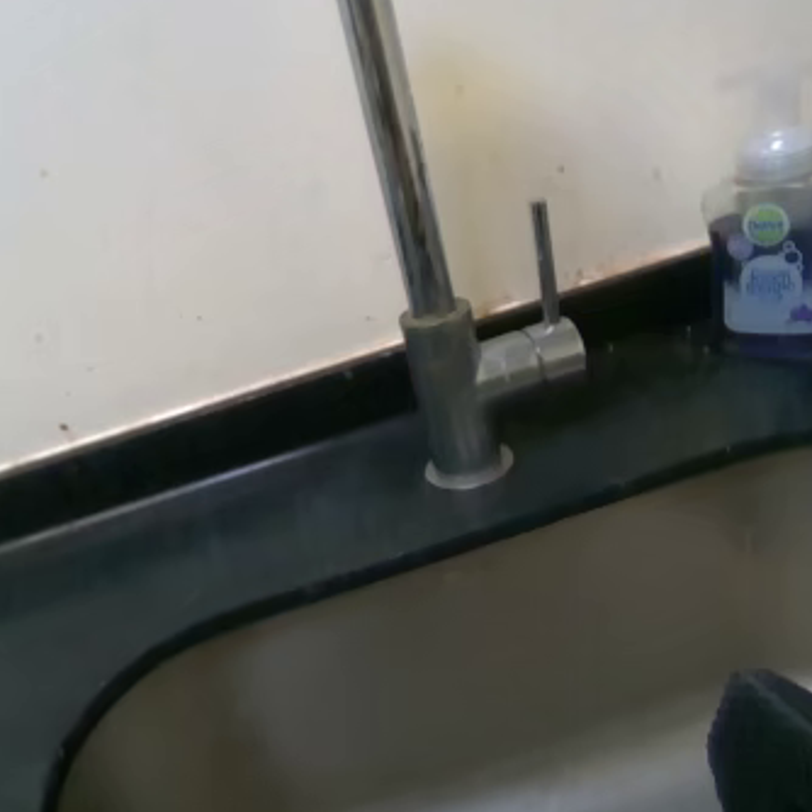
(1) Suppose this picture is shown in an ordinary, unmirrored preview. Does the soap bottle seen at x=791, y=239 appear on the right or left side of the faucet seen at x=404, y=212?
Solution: Right
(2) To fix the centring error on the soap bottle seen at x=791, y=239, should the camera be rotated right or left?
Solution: Right
